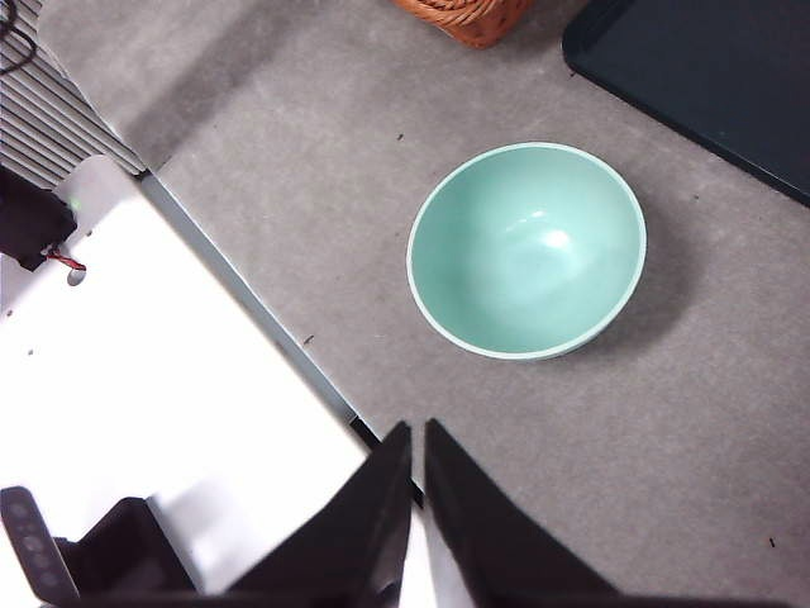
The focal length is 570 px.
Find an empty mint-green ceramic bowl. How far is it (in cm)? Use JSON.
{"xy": [529, 250], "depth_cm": 34.4}
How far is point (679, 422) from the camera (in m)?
0.289
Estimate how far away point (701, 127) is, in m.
0.332
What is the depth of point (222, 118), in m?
0.475
